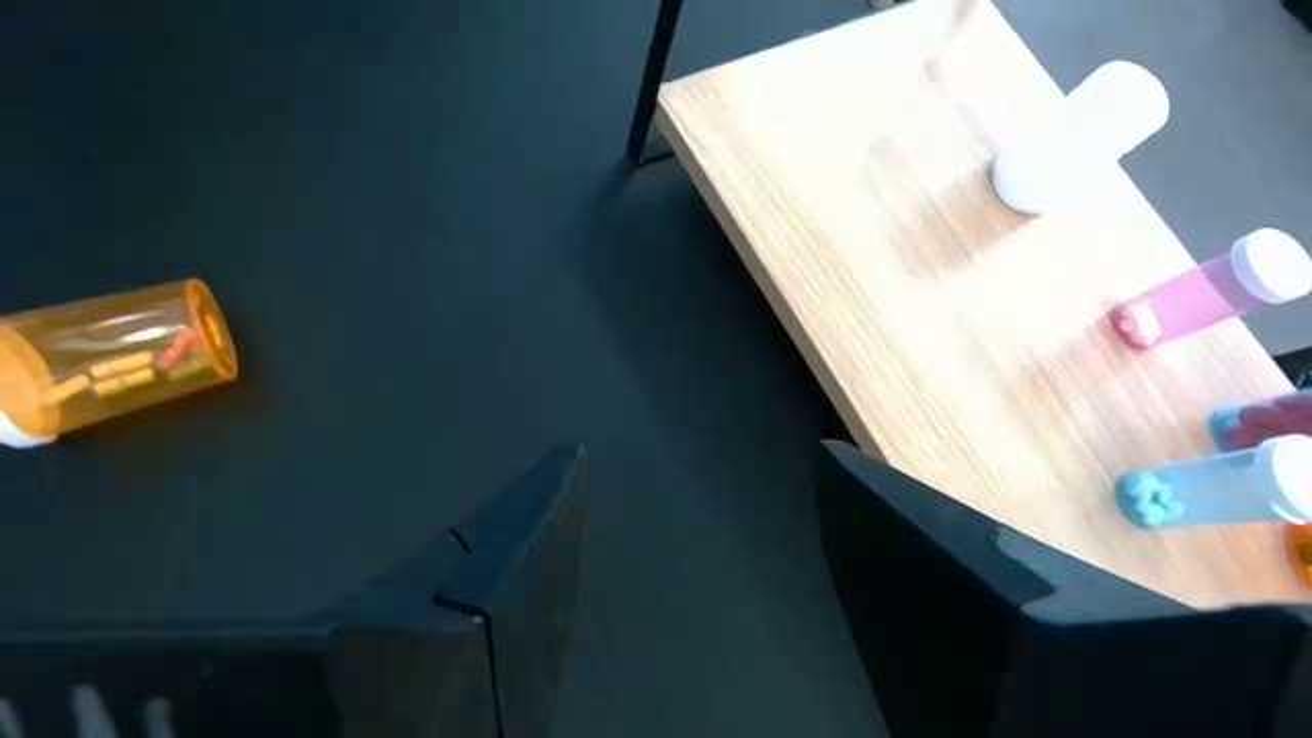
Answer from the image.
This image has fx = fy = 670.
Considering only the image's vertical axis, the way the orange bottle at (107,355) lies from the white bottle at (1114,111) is down.
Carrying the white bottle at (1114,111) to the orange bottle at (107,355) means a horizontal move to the left in the frame.
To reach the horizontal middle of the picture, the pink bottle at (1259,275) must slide left.
